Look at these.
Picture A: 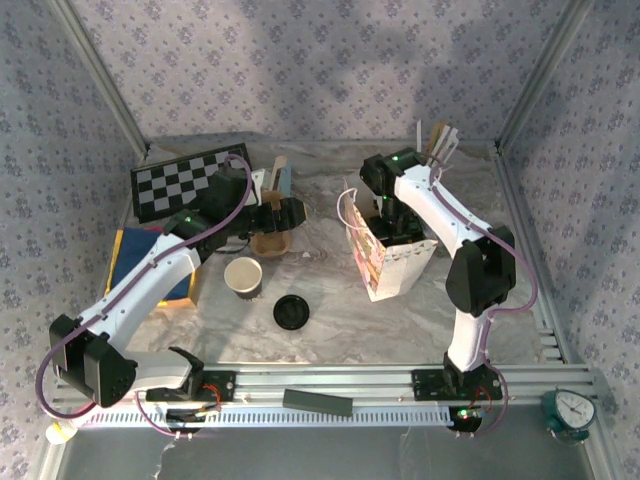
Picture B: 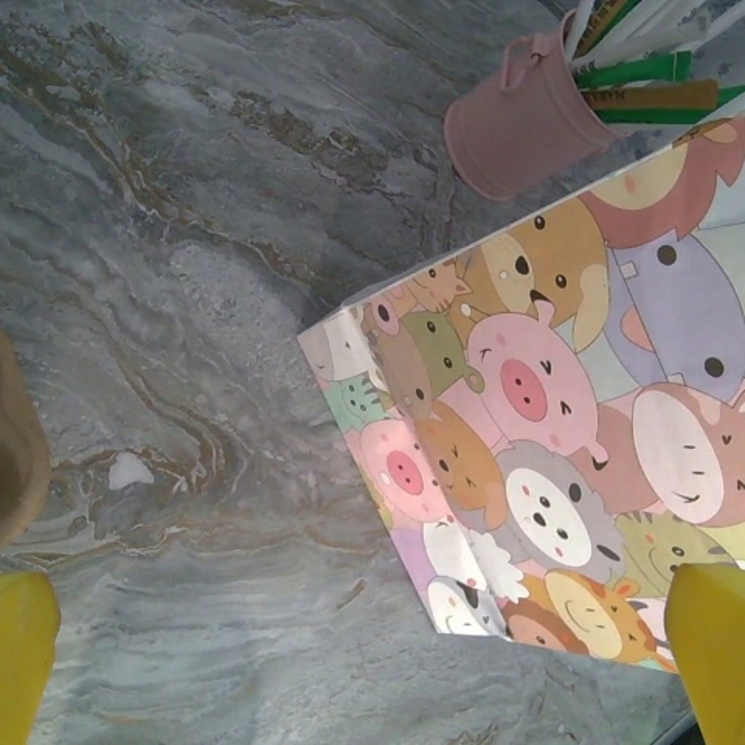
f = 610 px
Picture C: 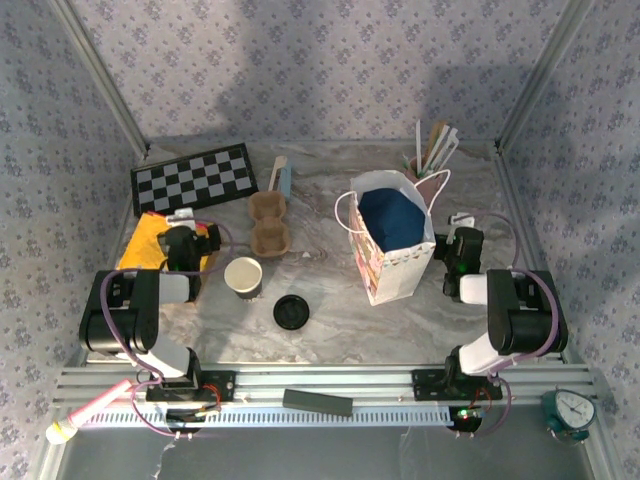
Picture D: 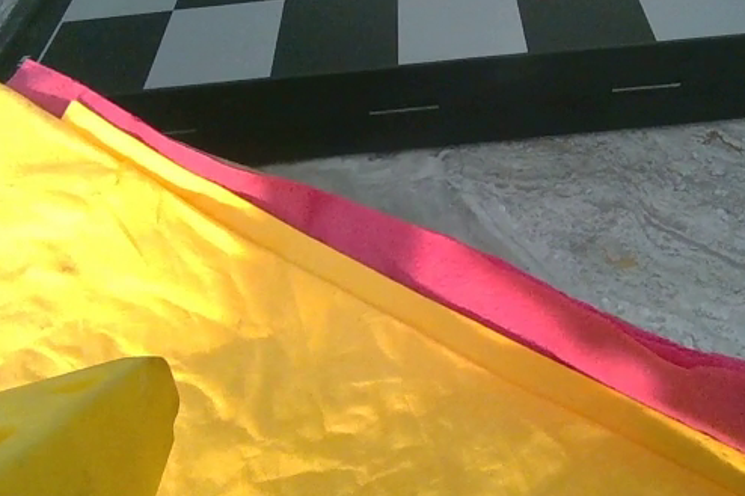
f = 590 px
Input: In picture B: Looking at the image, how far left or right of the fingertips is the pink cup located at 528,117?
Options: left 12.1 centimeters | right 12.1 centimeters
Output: right 12.1 centimeters
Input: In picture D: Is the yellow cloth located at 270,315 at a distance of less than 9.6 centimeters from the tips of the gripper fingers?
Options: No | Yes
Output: Yes
